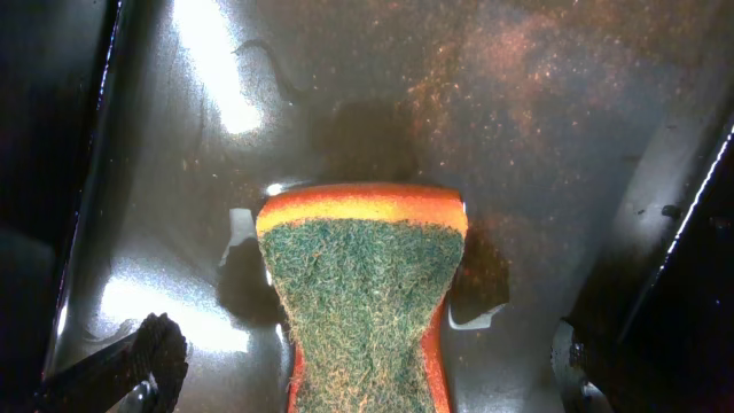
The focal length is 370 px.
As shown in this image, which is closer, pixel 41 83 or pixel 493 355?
pixel 41 83

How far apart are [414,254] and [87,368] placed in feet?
0.230

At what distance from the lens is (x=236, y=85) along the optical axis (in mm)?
111

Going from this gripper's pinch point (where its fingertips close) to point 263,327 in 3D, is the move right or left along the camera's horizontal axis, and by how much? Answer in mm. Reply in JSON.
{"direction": "left", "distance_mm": 35}

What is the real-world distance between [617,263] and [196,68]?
0.476 ft

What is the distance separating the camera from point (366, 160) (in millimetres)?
115

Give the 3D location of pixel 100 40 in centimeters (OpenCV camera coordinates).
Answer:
(-7.7, -4.8, 10.6)

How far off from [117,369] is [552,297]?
0.120 meters

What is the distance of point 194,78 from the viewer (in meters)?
0.111

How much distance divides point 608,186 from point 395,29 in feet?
0.267

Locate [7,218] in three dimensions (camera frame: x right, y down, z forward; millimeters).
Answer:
(-98, 3, 100)

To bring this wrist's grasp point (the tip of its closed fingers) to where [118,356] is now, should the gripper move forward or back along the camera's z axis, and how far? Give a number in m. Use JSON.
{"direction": "back", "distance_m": 0.023}

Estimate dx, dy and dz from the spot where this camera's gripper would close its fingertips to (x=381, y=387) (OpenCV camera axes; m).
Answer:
(0.004, 0.013, 0.002)

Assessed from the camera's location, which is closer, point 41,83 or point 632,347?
point 41,83

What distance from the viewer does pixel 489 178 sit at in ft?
0.378

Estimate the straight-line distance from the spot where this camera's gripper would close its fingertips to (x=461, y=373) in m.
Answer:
0.052

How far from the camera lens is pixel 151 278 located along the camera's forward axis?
12.3 centimetres

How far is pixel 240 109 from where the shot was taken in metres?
0.112

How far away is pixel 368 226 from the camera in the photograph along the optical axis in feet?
0.297

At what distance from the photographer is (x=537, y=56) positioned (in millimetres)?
109

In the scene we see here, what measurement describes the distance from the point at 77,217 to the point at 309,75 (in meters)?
0.087

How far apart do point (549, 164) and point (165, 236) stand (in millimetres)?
124

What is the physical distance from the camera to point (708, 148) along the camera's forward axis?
4.34 inches

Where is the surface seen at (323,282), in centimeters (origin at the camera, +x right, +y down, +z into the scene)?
(-1.1, 1.9, 9.4)
